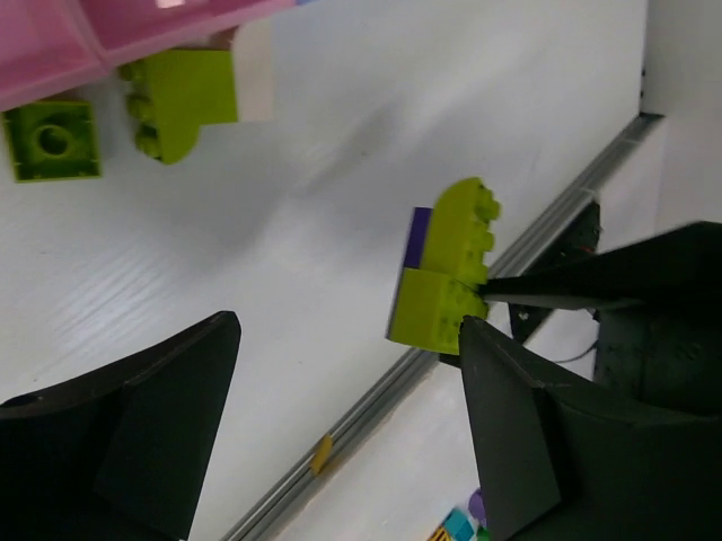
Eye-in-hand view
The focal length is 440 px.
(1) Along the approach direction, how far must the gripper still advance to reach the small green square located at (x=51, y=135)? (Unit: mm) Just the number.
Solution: 74
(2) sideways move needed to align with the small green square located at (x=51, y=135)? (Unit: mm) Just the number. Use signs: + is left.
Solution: +121
